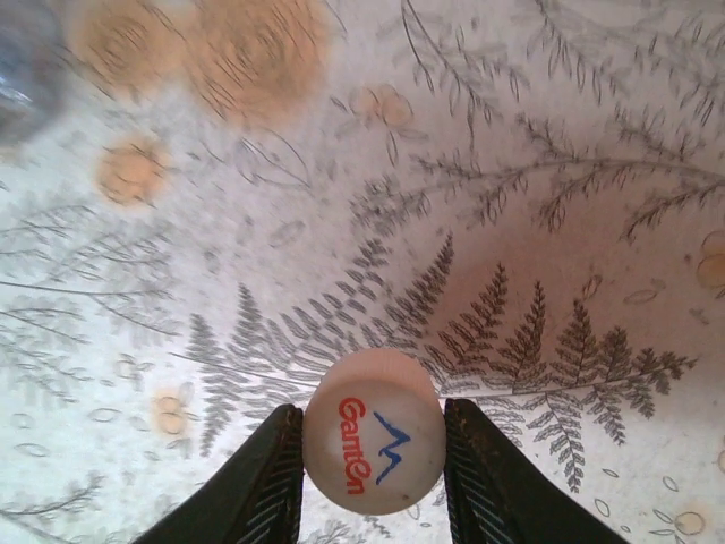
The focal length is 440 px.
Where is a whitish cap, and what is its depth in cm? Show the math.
Position in the image: (370, 435)
Edges: (374, 349), (374, 515)
Size in the image = 515 - 349 = 166 px
Actual size ≈ 3.4 cm
Depth = focal length · actual size / size in the image = 440 · 3.4 / 166 = 9.0 cm
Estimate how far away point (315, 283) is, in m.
0.139
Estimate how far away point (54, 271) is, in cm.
14.7
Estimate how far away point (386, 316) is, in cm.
13.8
